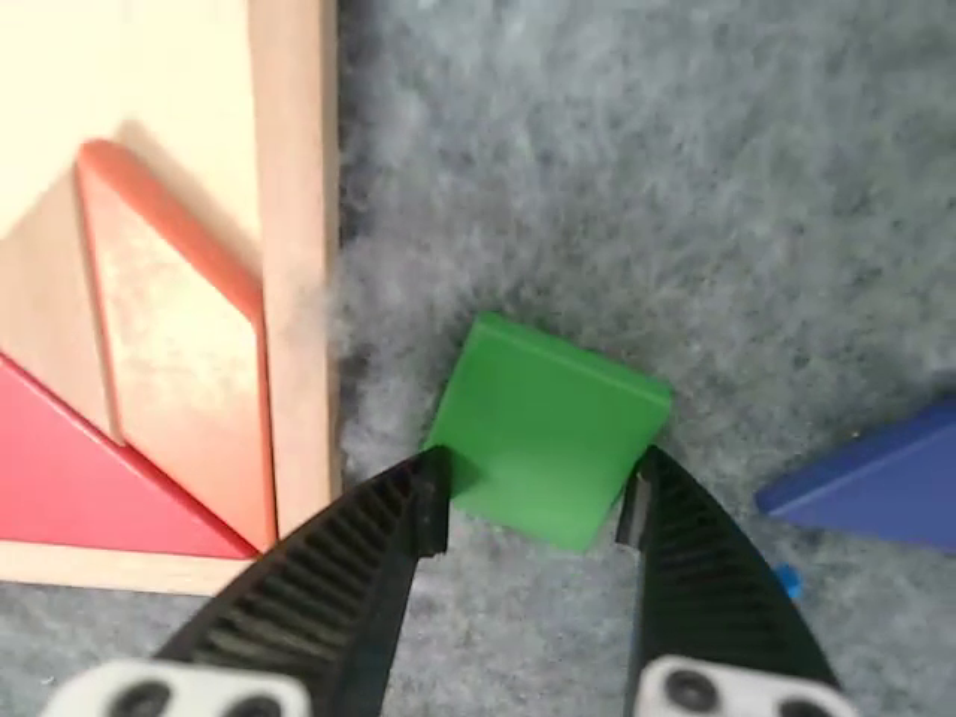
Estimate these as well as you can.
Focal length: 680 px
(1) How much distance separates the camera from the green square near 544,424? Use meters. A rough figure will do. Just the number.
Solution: 0.12
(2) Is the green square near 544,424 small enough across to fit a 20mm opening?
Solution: No
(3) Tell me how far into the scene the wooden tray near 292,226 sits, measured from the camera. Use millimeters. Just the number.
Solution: 102
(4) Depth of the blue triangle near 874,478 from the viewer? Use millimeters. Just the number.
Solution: 116
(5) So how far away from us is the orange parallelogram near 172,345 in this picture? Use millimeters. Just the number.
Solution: 111
